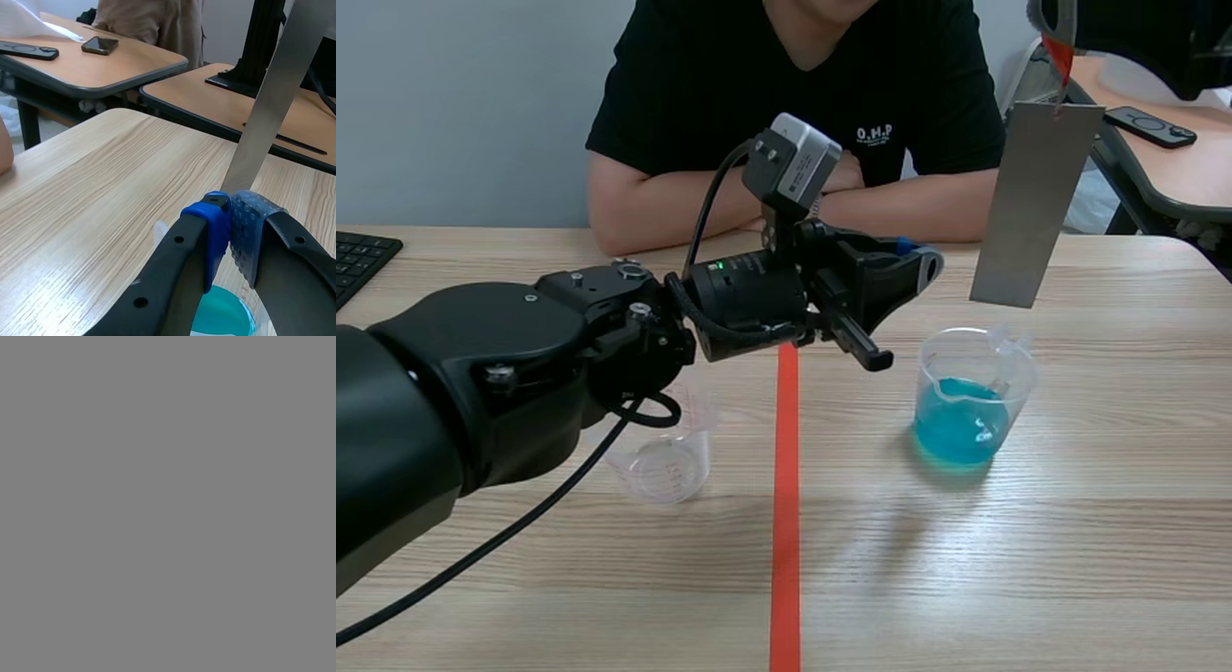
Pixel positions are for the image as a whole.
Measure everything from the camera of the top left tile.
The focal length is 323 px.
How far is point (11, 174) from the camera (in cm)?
42.0
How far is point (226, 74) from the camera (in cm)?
88.5
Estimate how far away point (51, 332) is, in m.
0.263
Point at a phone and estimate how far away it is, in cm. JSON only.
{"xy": [100, 45], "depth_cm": 94.3}
